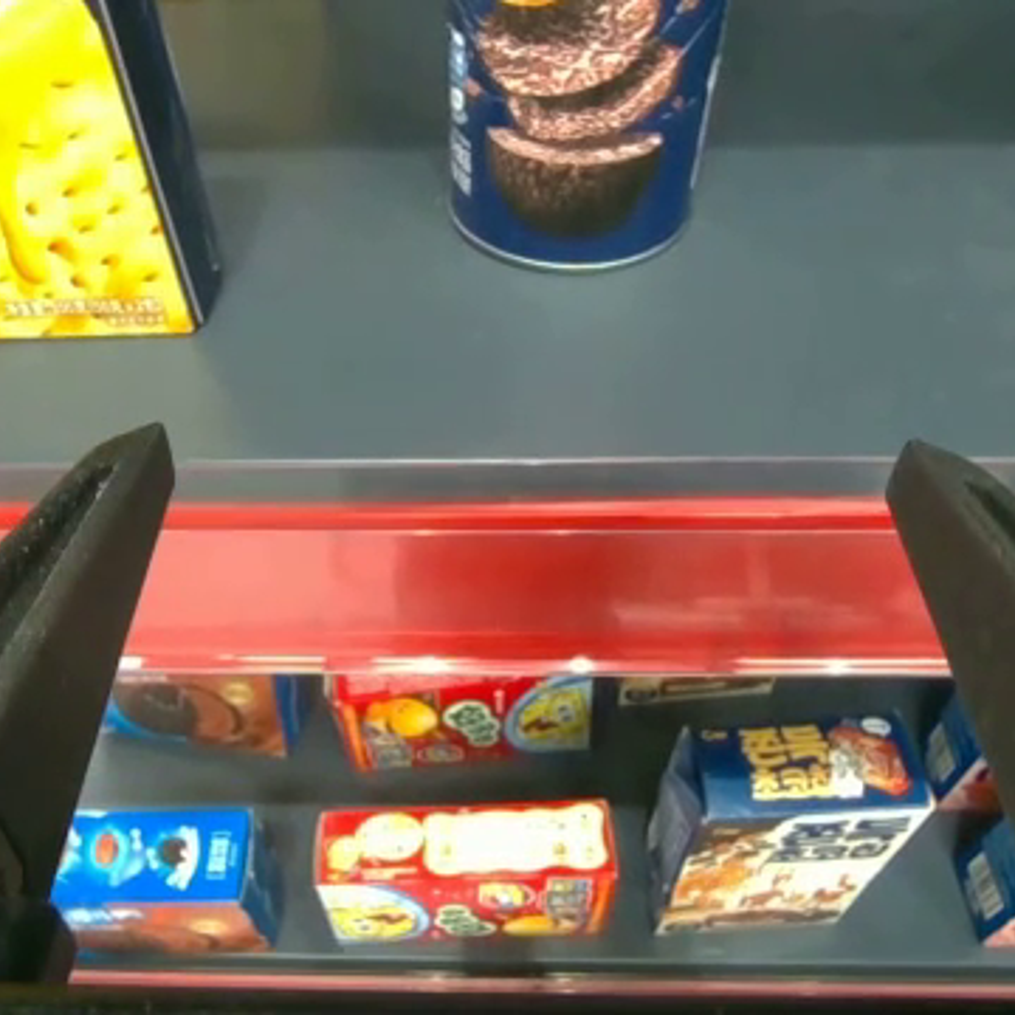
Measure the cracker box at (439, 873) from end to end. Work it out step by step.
Physical size ≈ 14.3 cm
Opposite edges: (316, 878), (615, 866)
Size in pixels = √((615 - 316)² + (878 - 866)²) = 299 px
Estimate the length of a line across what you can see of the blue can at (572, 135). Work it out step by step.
Physical size ≈ 5.7 cm
Opposite edges: (452, 135), (703, 135)
Size in pixels = 703 - 452 = 251 px
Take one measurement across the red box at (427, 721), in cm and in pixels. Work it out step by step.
Physical size ≈ 14.3 cm
Opposite edges: (339, 721), (587, 721)
Size in pixels = 587 - 339 = 248 px
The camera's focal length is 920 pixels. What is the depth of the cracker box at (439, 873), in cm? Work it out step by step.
Depth = focal length × physical size / size in pixels = 920 × 14.3 / 299 = 44.0 cm
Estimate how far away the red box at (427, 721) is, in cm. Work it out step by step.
Depth = focal length × physical size / size in pixels = 920 × 14.3 / 248 = 53.0 cm
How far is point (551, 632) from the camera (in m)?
0.200
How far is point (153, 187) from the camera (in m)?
0.189
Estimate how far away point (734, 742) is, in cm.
40.9
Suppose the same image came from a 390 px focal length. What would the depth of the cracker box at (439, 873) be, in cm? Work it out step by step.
Depth = focal length × physical size / size in pixels = 390 × 14.3 / 299 = 18.7 cm
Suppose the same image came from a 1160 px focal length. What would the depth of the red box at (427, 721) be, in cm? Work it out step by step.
Depth = focal length × physical size / size in pixels = 1160 × 14.3 / 248 = 66.9 cm
